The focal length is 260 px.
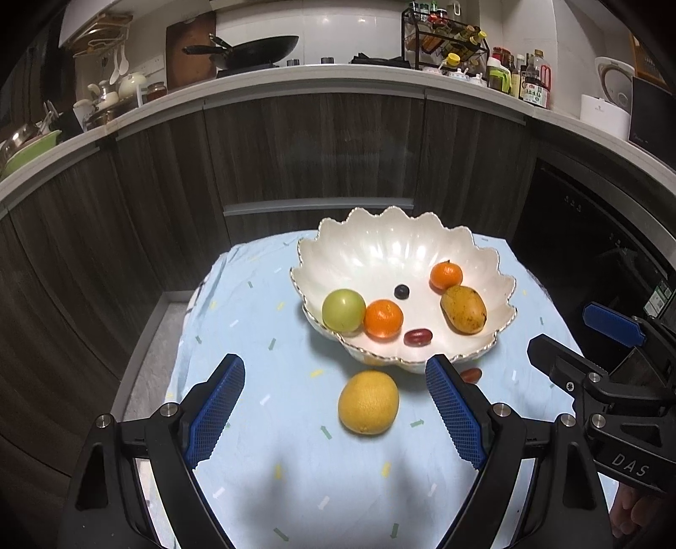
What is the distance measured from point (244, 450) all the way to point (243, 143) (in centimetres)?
68.2

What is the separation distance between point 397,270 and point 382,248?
0.043 meters

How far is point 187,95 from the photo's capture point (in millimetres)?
450

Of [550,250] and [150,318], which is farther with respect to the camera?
[150,318]

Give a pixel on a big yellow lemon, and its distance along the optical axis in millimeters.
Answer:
(369, 401), 196 millimeters

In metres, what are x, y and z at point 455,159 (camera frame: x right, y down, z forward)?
(0.347, -0.369, 0.631)

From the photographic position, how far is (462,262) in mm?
360

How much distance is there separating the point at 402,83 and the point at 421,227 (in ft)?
1.390

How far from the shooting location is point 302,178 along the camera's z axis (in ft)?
2.207

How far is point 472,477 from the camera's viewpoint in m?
0.170

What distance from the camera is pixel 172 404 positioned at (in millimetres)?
68

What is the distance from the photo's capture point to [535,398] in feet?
0.717

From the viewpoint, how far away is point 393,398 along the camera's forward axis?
20.6 cm

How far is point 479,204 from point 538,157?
272 mm

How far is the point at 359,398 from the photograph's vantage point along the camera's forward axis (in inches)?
7.84

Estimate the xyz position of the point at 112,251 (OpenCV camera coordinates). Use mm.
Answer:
(-715, -114, 603)

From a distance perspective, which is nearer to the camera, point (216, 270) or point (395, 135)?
point (216, 270)

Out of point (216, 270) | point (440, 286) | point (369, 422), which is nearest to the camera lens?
point (369, 422)
